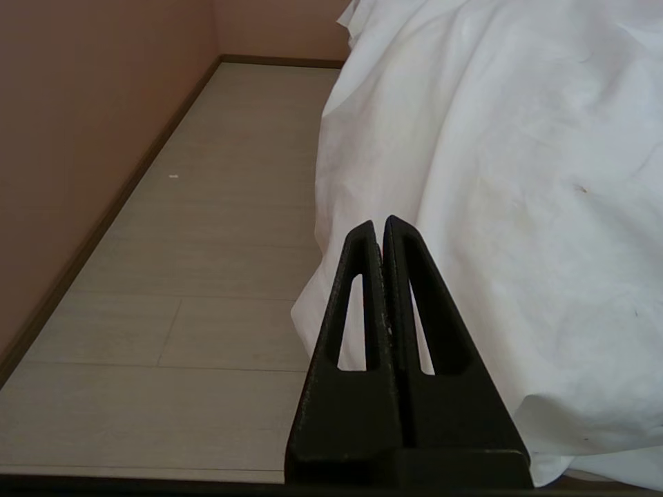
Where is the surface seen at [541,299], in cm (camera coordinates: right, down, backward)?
(11.1, 2.7, -23.3)

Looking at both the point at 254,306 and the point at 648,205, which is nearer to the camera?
the point at 648,205

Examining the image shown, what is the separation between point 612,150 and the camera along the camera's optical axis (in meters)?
0.252

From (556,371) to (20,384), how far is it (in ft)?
3.325

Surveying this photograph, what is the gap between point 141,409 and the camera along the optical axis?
862mm

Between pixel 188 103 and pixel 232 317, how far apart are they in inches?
50.63

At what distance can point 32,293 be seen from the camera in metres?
0.982

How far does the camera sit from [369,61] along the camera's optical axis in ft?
1.660

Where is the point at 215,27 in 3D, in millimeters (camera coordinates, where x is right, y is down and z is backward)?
(-608, -1157, -2363)

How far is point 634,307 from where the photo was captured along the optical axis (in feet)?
0.785

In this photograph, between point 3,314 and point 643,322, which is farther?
point 3,314

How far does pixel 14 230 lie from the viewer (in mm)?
912

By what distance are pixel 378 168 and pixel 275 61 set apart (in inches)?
97.81

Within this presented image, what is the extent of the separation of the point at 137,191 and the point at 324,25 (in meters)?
1.565

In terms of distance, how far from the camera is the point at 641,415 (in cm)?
22.9

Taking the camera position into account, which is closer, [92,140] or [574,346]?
[574,346]

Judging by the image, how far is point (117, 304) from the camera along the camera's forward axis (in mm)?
1073
